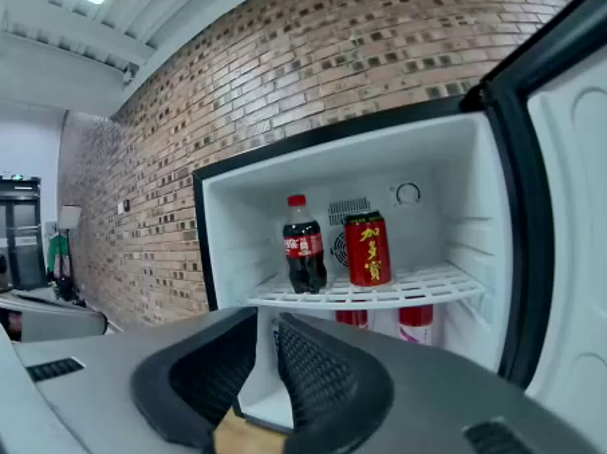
### Measure the straight-line distance from the cola bottle located at (303, 244) to the red can located at (366, 249).
9.3 centimeters.

### Does the red can located at (366, 249) stretch wider than 10 centimeters?
No.

### If I'm looking through this camera, how far away is the cola bottle located at (303, 244)?
30.1 centimeters.

### What's the distance to the red can located at (366, 249) from the camera position?
27.5 centimeters.

